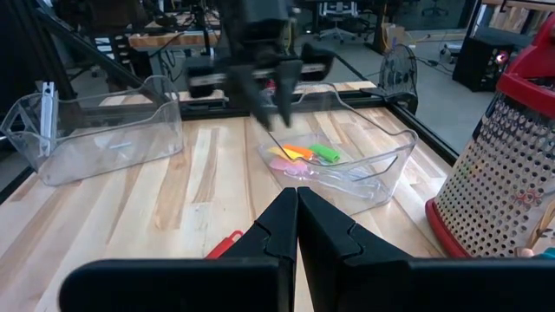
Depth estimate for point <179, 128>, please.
0.518 m.

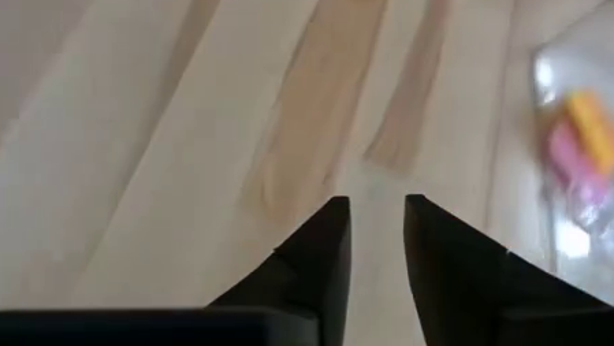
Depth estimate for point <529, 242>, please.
0.268 m.

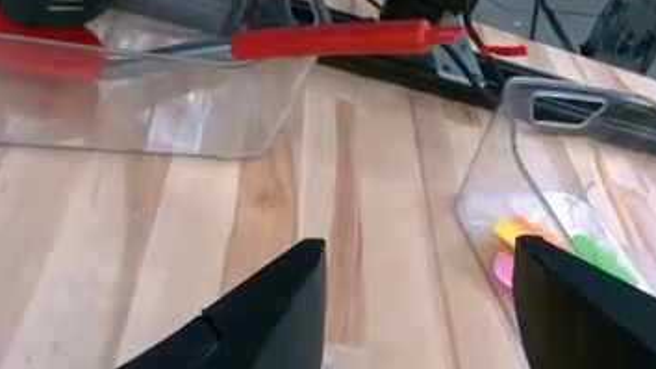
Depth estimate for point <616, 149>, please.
0.601 m.

